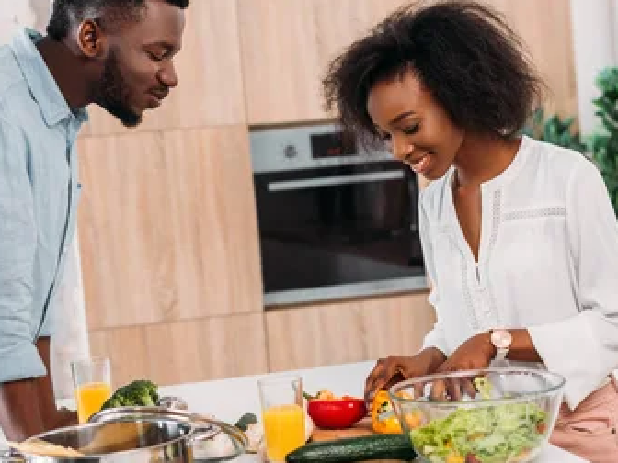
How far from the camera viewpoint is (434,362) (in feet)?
8.11

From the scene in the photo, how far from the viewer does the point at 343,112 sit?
103 inches

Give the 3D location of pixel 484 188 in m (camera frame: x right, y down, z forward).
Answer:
(0.32, -0.08, 2.46)

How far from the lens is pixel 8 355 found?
2.20m

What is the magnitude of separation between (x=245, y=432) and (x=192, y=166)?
244 cm

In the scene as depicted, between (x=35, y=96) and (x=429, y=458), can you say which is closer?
(x=429, y=458)

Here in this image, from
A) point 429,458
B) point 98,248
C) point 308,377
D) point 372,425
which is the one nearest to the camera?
point 429,458

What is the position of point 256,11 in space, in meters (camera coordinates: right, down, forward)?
(-0.18, -0.76, 4.66)

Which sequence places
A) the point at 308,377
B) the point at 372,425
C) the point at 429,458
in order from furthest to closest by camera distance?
the point at 308,377 → the point at 372,425 → the point at 429,458

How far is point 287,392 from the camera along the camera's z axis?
2244 mm

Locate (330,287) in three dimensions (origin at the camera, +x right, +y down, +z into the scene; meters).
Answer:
(0.08, 0.20, 4.84)

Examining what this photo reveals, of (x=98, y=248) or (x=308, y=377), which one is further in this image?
(x=98, y=248)

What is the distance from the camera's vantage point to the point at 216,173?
15.3 ft

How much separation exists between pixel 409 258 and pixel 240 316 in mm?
665

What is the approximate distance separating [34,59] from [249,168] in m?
2.29

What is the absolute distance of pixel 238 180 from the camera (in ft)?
15.4

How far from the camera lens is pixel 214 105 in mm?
4656

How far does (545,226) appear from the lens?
2397mm

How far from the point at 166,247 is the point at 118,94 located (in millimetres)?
2172

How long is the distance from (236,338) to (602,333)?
8.39ft

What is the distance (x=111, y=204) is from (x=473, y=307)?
2341 mm

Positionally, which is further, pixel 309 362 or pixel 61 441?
pixel 309 362

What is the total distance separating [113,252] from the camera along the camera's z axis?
15.1 feet
